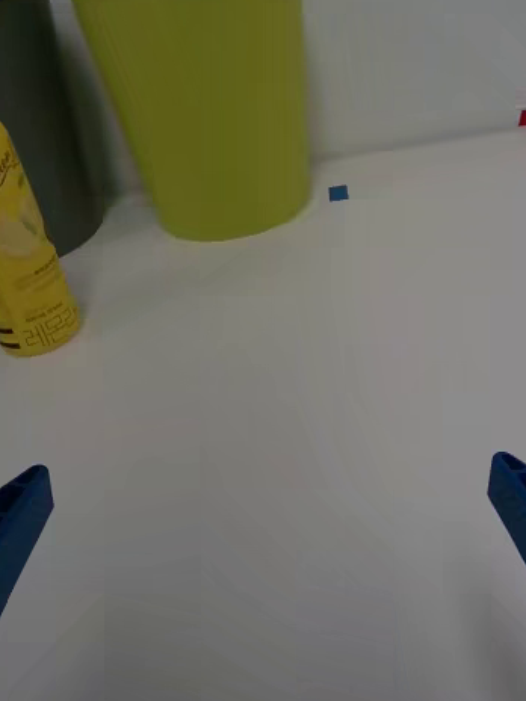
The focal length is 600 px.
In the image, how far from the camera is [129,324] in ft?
1.496

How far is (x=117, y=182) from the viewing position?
691 mm

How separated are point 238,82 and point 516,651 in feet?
1.355

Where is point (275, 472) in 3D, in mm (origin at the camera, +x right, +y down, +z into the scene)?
(7, 62, 312)

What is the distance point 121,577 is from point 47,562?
41 millimetres

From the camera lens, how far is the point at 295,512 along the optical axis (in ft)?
0.951

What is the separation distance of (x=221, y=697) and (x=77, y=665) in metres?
0.063

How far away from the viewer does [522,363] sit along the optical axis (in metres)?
0.343

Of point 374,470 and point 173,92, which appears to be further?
point 173,92

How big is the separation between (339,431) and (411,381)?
0.186ft

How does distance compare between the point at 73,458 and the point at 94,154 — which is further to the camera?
the point at 94,154

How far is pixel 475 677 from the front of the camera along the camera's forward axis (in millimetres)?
219

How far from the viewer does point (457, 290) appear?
0.414 m

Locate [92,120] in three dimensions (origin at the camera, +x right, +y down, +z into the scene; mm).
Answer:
(-189, -257, 642)

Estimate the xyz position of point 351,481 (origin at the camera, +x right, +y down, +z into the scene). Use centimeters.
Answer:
(4.4, 6.4, 29.9)

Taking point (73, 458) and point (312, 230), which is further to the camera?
point (312, 230)

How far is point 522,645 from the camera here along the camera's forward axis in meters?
0.224

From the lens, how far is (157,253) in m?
0.547

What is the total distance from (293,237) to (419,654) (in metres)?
0.367

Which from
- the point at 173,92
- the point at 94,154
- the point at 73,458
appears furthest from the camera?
the point at 94,154

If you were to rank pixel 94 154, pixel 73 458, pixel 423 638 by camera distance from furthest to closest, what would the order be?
pixel 94 154 > pixel 73 458 > pixel 423 638

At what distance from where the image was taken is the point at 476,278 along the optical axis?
1.383ft

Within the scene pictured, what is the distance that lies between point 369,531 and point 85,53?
1.837 ft
